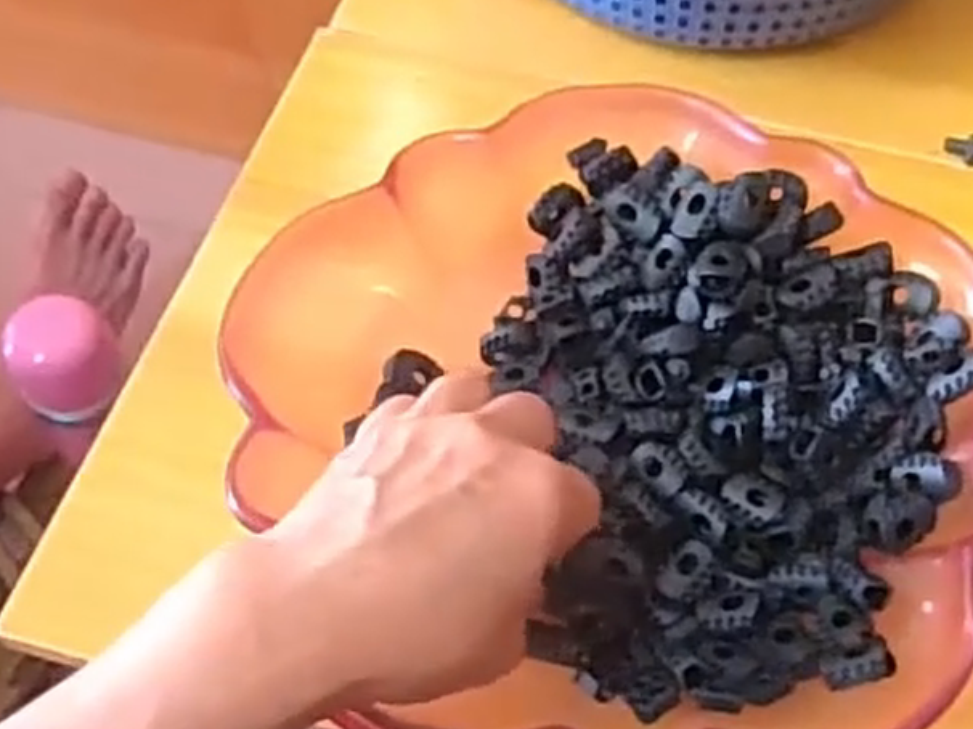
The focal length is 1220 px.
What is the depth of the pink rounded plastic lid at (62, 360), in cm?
73.6
